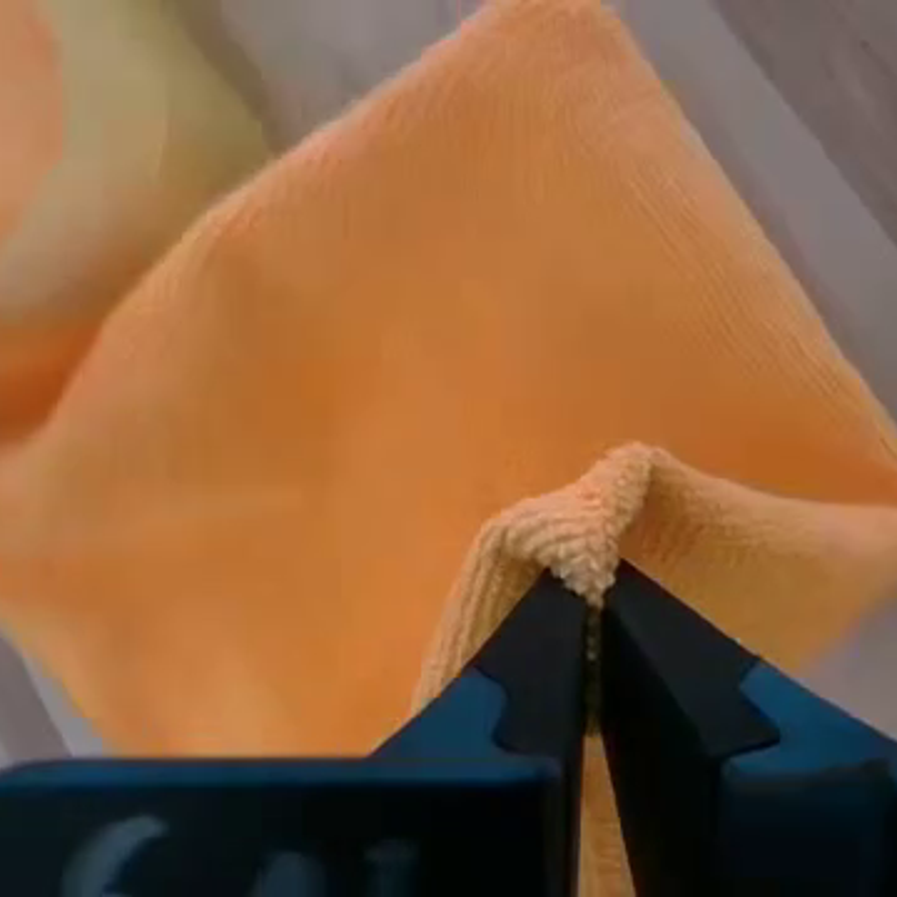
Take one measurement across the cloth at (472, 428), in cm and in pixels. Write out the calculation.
Physical span ≈ 17.7 cm
Endpoints: (45, 664), (780, 259)
Span in pixels = √((780 - 45)² + (664 - 259)²) = 839 px
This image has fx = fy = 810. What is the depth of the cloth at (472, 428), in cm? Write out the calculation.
Depth = focal length · physical span / span in pixels = 810 · 17.7 / 839 = 17.1 cm
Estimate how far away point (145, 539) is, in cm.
16.7
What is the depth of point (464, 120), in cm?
14.0
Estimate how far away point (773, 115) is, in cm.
15.4
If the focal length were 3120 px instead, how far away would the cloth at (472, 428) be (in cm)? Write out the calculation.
Depth = focal length · physical span / span in pixels = 3120 · 17.7 / 839 = 65.8 cm
